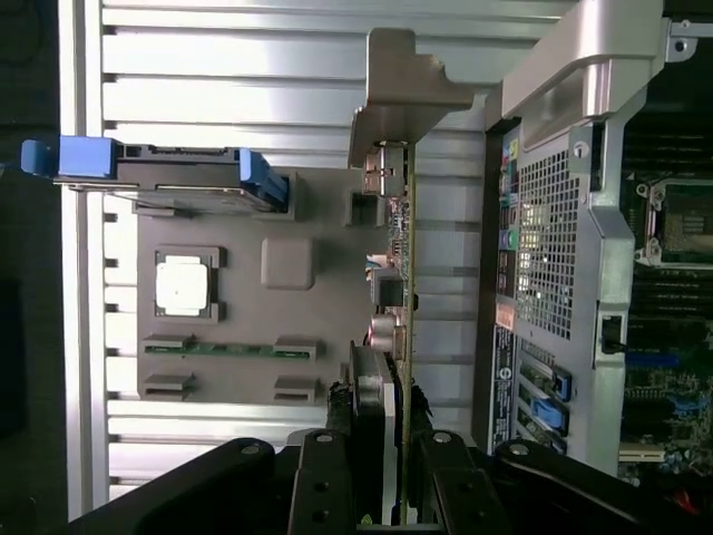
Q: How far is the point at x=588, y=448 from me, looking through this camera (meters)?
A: approximately 0.227 m
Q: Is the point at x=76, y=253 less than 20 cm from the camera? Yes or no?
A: no
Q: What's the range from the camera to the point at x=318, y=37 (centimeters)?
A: approximately 37.4 cm
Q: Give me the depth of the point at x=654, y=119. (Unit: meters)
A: approximately 0.360 m
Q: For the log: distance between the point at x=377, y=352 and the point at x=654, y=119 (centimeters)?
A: approximately 35.6 cm
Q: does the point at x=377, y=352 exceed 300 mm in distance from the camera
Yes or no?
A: no
